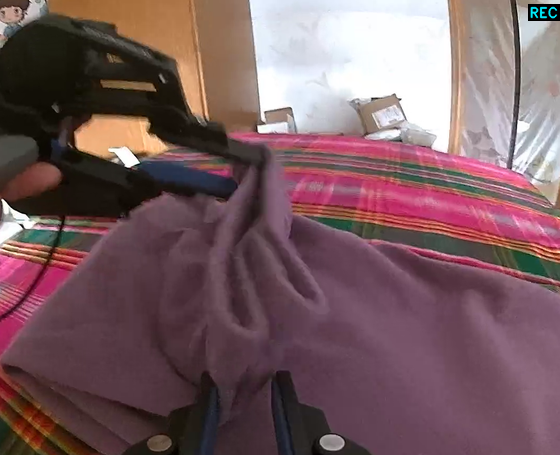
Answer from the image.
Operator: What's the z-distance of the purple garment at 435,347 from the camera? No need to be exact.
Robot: 0.15 m
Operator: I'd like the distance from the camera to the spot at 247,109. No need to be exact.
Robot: 1.50 m
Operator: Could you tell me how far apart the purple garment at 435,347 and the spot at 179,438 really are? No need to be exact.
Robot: 0.14 m
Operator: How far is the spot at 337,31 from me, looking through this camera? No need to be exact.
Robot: 1.35 m
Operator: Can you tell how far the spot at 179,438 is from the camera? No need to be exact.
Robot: 0.07 m
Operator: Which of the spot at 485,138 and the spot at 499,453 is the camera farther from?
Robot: the spot at 485,138
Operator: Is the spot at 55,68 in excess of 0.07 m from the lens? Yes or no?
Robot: yes
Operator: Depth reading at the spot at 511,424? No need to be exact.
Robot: 0.10 m
